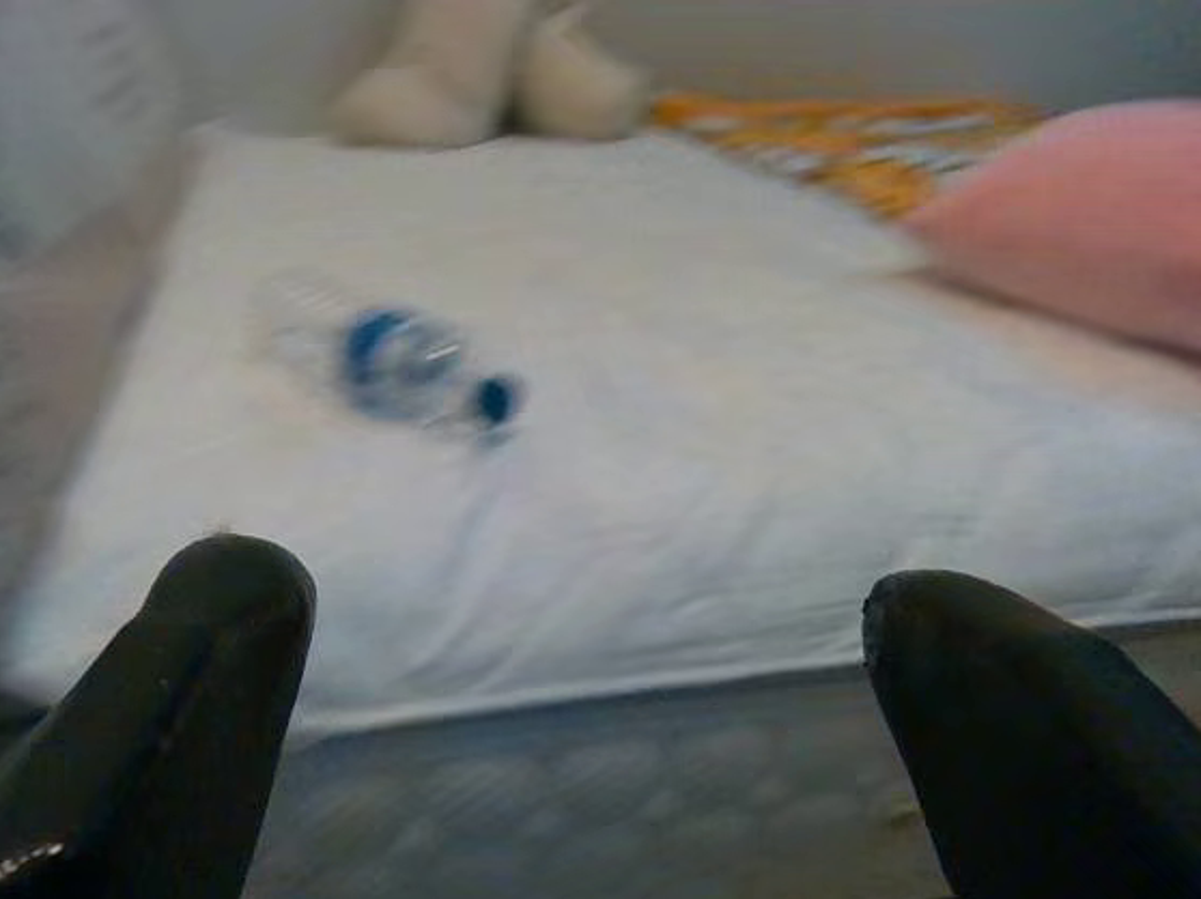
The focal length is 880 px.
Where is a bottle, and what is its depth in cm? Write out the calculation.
Pixel: (399, 364)
Opposite edges: (367, 414), (404, 308)
Apparent span = sqrt((404 - 367)^2 + (414 - 308)^2) = 112 px
Physical span: about 6.8 cm
Depth = focal length * physical span / apparent span = 880 * 6.8 / 112 = 53.4 cm
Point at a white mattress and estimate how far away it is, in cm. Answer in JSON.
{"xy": [763, 429], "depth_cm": 56.5}
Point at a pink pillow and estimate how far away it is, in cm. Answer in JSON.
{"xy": [1079, 224], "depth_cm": 68.4}
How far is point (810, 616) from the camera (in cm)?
47.9
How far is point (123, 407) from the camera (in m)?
0.540
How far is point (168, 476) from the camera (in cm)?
47.6
